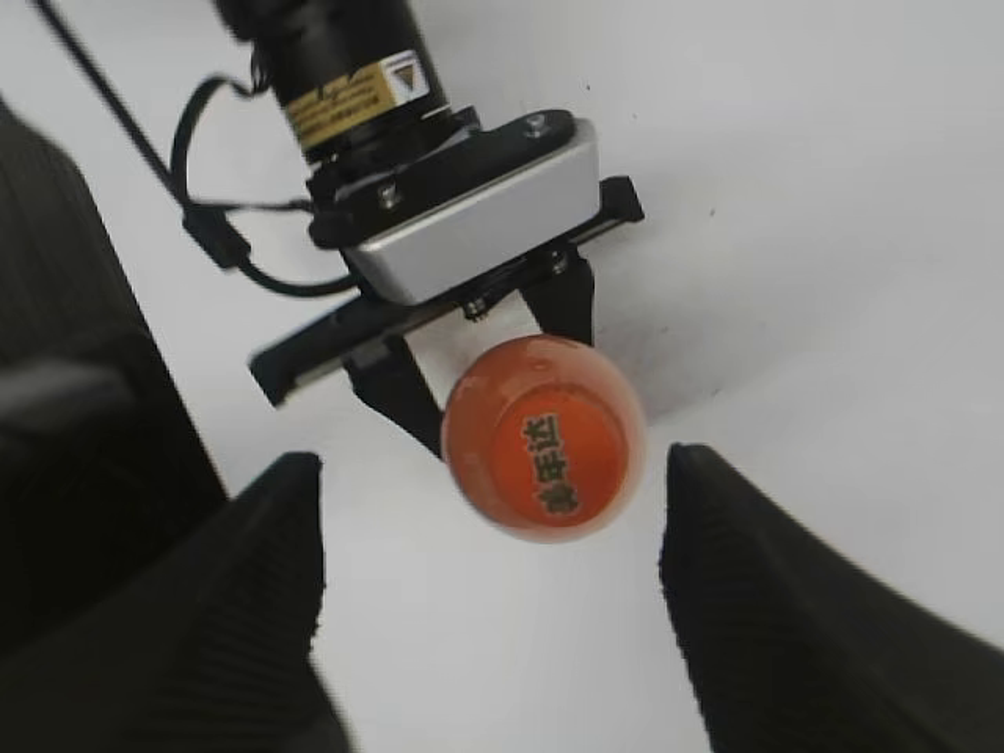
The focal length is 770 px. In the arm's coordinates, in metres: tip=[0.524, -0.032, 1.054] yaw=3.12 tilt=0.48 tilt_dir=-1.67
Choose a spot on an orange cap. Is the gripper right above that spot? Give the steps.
Orange cap: at (545, 424)
Spot straight below the gripper: (484, 471)
Error right in the picture ≈ 0.013 m
Error up in the picture ≈ 0.011 m
Picture right, in the arm's axes = (cos(yaw), sin(yaw)) = (cos(3.12), sin(3.12)) = (-1.000, 0.022)
Picture up, in the arm's axes = (-sin(yaw), cos(yaw)) = (-0.022, -1.000)
Move = error right · picture right + error up · picture up = 0.013 · (-1.000, 0.022) + 0.011 · (-0.022, -1.000) = (-0.013, -0.011) m
New position = tip + move = (0.524, -0.032) + (-0.013, -0.011) = (0.511, -0.043) m
Distance to move = √((-0.013)² + (-0.011)²) = 0.017 m
Lined up (within 0.02 m)? 0.017 < 0.02, so yes
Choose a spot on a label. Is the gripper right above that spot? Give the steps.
Label: at (347, 102)
Spot straight below the gripper: (484, 471)
Error right in the picture ≈ -0.041 m
Error up in the picture ≈ 0.112 m
Picture right, in the arm's axes = (cos(yaw), sin(yaw)) = (cos(3.12), sin(3.12)) = (-1.000, 0.022)
Picture up, in the arm's axes = (-sin(yaw), cos(yaw)) = (-0.022, -1.000)
Move = error right · picture right + error up · picture up = -0.041 · (-1.000, 0.022) + 0.112 · (-0.022, -1.000) = (0.039, -0.113) m
New position = tip + move = (0.524, -0.032) + (0.039, -0.113) = (0.563, -0.145) m
Distance to move = √(0.039² + (-0.113)²) = 0.120 m
Lined up (within 0.02 m)? 0.120 ≥ 0.02, so no
